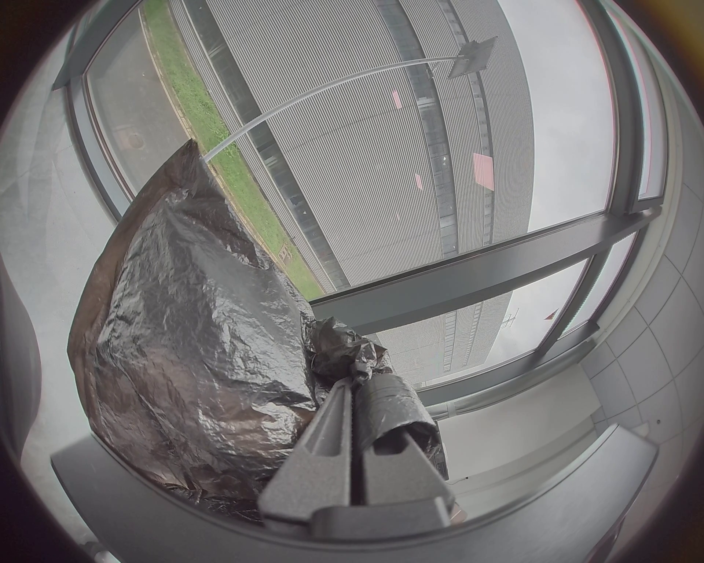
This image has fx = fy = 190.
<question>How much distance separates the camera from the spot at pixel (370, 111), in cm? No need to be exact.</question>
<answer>~36 cm</answer>
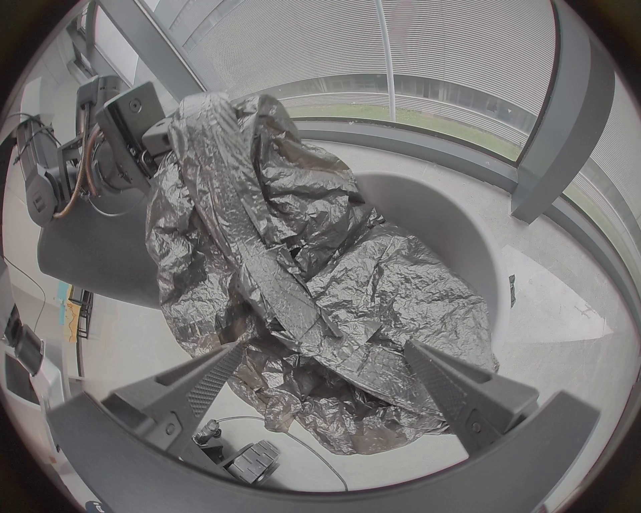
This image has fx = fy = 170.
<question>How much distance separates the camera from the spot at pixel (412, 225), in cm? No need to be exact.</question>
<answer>~17 cm</answer>
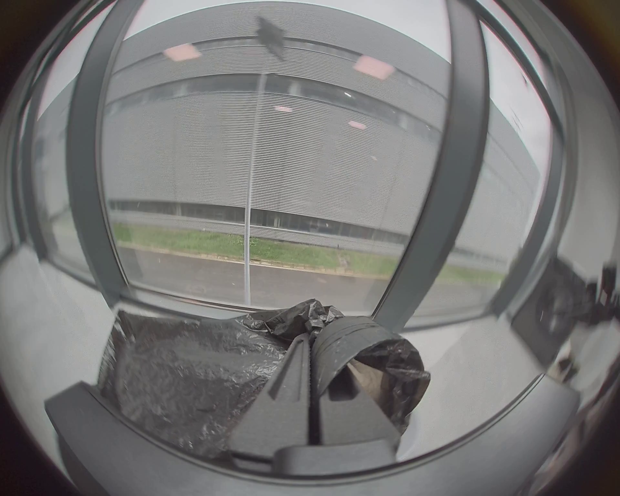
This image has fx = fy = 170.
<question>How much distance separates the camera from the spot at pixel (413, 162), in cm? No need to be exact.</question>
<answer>~51 cm</answer>
